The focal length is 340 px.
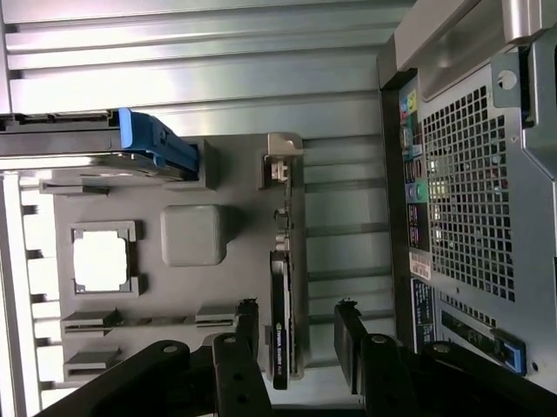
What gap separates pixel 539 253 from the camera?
5.84 inches

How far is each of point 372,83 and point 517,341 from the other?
0.23 metres

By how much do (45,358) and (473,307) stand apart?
35.4 cm

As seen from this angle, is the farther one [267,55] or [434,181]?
[267,55]

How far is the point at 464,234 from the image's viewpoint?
0.21m

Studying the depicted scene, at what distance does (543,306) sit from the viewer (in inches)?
5.84

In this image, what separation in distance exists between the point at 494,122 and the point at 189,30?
256 millimetres

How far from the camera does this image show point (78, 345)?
0.979 feet

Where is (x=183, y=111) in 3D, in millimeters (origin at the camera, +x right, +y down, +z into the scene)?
(-84, -90, 304)

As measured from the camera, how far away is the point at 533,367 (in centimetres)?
15.6

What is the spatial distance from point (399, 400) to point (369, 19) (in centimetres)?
31.4

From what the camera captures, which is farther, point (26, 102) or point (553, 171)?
point (26, 102)

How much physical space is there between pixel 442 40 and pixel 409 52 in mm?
30

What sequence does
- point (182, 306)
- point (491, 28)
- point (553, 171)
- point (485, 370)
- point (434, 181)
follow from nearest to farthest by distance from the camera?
point (485, 370) < point (553, 171) < point (491, 28) < point (434, 181) < point (182, 306)

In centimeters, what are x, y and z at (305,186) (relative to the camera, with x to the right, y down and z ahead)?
(2.4, -2.3, 30.5)

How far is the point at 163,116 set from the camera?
0.998 feet

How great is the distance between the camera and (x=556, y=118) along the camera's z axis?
0.15 m

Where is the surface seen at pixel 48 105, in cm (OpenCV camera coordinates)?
(-20.6, -9.7, 30.5)

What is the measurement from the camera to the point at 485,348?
200 millimetres

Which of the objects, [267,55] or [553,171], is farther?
[267,55]

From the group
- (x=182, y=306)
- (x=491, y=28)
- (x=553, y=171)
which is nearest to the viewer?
(x=553, y=171)

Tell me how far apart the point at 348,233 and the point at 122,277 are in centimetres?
19.7

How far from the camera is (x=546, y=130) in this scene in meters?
0.15
